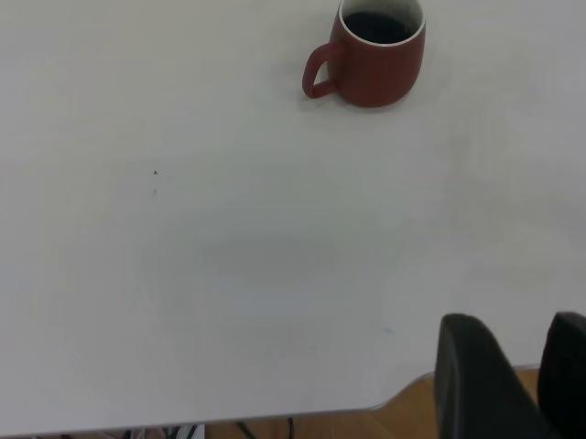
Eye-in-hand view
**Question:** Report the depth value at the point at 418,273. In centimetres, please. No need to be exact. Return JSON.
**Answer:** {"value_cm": 50}

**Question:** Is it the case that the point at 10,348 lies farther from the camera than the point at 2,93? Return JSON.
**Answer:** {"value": false}

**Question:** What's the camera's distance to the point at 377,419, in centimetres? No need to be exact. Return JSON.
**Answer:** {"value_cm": 45}

